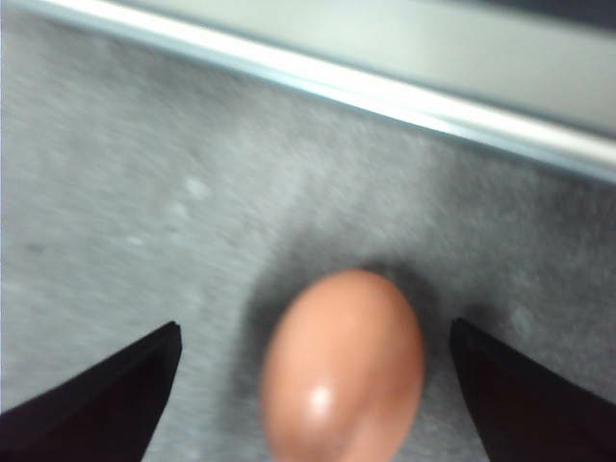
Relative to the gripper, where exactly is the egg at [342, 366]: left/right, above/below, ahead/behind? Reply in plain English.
My fingers reach the egg at [342, 366] once I move 0.6 cm to the right, 0.0 cm down and 1.4 cm back.
